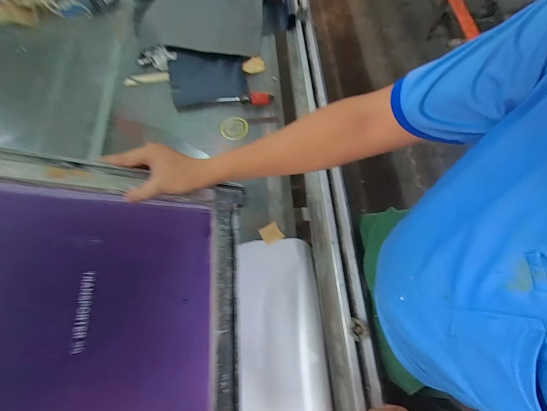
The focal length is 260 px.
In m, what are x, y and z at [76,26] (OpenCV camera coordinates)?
(-0.726, -0.657, 0.975)

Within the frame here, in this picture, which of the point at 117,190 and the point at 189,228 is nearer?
the point at 117,190

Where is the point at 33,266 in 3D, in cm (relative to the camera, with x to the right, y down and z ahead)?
(-29.6, 7.5, 32.6)

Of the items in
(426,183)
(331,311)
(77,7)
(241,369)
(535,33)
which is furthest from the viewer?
(426,183)

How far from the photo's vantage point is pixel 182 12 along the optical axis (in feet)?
3.473

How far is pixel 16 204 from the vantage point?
0.336 meters

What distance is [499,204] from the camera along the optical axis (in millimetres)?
235

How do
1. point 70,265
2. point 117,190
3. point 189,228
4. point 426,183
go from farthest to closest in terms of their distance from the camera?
point 426,183 → point 189,228 → point 117,190 → point 70,265

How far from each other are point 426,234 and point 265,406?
0.442 metres

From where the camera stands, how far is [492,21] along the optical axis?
1.570 meters

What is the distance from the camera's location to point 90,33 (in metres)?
0.950

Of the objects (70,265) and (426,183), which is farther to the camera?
(426,183)

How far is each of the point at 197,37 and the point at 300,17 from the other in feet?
1.740

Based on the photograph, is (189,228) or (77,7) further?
(77,7)

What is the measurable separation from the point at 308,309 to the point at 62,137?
2.807 ft

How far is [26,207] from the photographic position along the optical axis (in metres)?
0.341

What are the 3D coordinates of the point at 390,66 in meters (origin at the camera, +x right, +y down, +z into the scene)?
(0.750, -0.889, 1.694)

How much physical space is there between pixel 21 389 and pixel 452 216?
504 millimetres

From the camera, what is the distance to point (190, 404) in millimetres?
365

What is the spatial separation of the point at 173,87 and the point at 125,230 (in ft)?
2.108

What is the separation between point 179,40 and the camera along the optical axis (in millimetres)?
1189

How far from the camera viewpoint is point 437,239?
307 mm

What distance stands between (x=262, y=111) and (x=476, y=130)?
618mm
